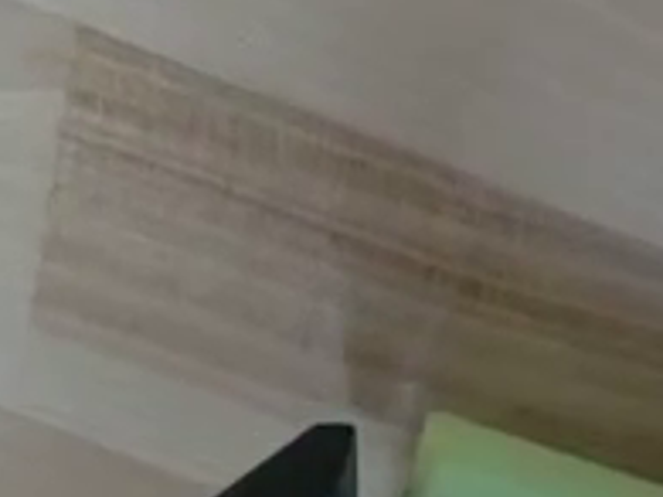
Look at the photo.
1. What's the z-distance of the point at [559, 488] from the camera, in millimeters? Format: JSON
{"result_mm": 92}
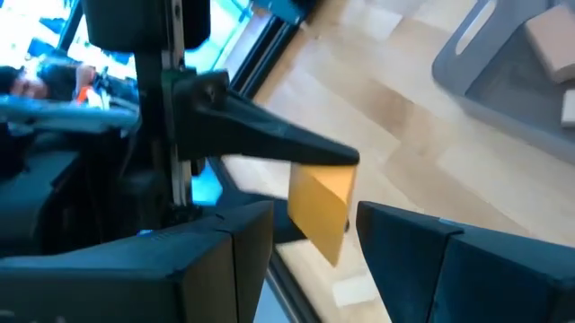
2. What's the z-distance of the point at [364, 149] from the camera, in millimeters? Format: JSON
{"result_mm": 407}
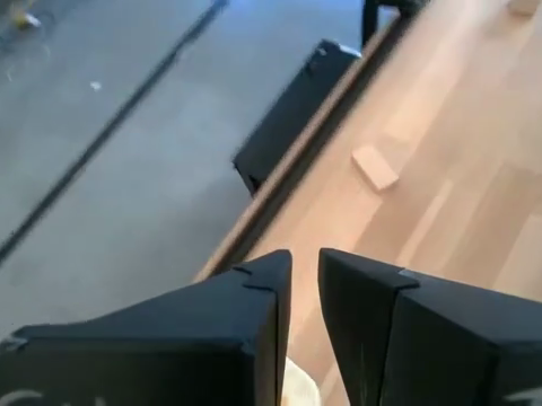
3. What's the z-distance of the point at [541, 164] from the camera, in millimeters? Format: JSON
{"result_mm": 419}
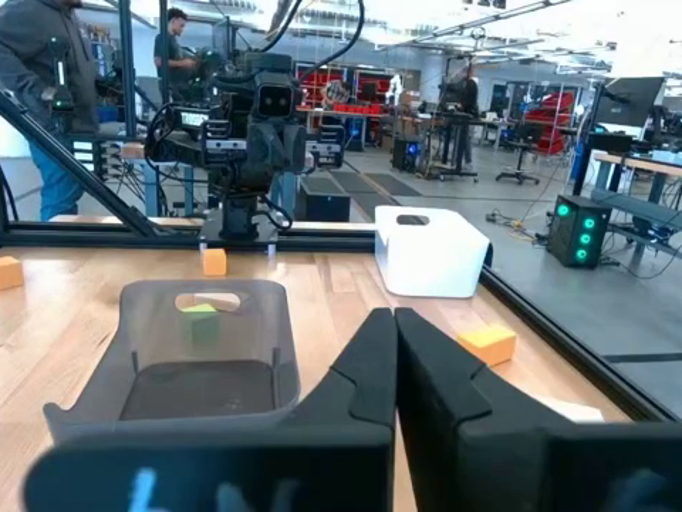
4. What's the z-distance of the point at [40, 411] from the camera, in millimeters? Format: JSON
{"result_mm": 362}
